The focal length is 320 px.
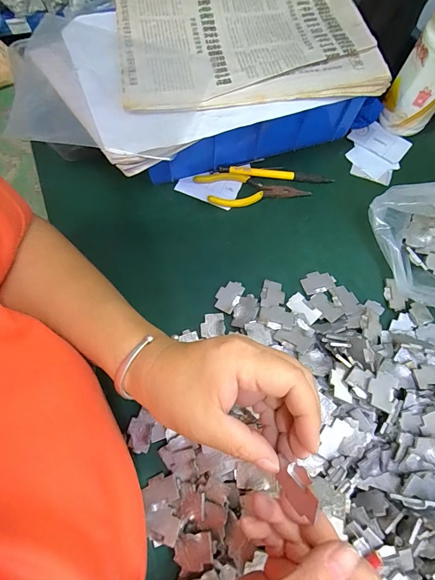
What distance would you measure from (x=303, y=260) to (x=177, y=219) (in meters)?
0.159

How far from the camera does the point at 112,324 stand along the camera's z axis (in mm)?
228

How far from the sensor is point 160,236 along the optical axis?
1.301ft

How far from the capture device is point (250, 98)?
1.063 ft

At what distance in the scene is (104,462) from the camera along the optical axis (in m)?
0.218

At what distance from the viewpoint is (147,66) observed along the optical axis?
0.329 meters

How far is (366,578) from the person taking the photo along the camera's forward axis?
0.580 ft

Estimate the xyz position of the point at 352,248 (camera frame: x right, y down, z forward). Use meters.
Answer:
(0.160, -0.050, 0.383)

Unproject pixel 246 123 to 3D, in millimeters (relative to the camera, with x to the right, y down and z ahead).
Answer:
(28, -164, 318)

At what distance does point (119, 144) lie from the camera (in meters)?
0.304

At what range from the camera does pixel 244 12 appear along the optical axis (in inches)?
14.43

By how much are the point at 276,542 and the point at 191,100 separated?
1.248ft

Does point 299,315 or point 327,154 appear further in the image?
point 327,154

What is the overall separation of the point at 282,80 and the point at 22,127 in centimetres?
28.4

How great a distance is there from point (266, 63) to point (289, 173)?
119 millimetres

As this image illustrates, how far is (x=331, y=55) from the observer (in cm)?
33.7

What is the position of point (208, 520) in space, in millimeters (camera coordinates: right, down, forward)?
(-8, 190, 267)

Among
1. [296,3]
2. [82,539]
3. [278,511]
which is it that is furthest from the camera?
[296,3]

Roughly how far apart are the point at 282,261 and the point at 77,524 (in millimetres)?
296

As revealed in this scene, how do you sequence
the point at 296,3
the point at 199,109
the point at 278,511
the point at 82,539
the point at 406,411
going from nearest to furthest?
1. the point at 82,539
2. the point at 278,511
3. the point at 406,411
4. the point at 199,109
5. the point at 296,3

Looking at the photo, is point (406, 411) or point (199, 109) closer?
point (406, 411)

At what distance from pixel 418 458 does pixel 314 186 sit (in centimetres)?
30.9

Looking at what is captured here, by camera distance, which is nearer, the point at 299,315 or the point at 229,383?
the point at 229,383
